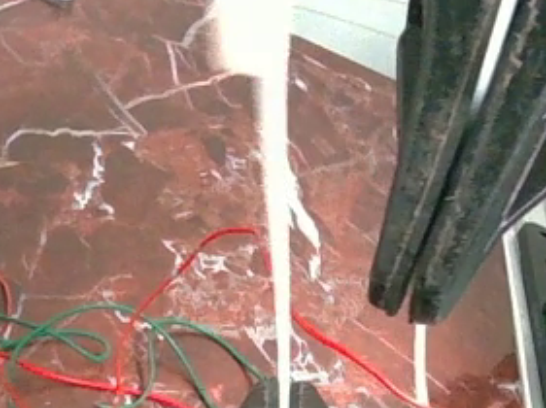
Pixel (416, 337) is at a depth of 14.9 in.
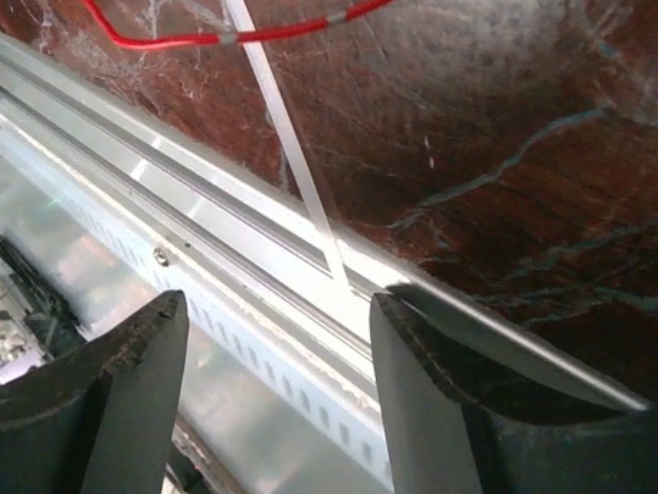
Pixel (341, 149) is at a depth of 5.1 in.
